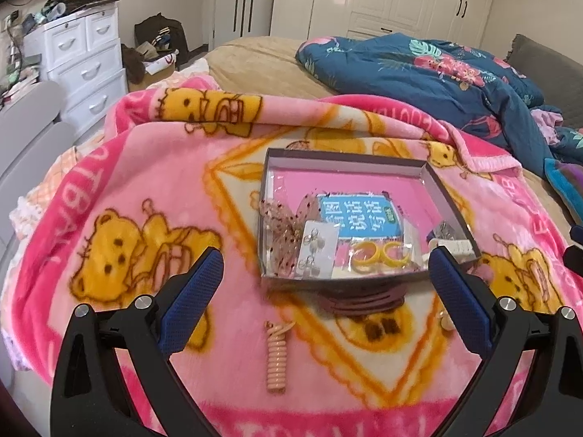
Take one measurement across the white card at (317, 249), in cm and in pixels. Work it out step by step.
Real size ≈ 4.0 cm
Endpoints: (300, 247), (335, 253)
Size in the image = sqrt((335 - 300)^2 + (253 - 247)^2) = 36 px
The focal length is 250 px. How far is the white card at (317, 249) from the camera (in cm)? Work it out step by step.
Depth = focal length * real size / size in the image = 250 * 4.0 / 36 = 27.8 cm
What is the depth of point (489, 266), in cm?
30.2
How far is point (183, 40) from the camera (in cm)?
162.4
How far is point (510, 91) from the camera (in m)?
0.577
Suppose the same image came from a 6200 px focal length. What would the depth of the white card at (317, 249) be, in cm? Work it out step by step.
Depth = focal length * real size / size in the image = 6200 * 4.0 / 36 = 688.9 cm
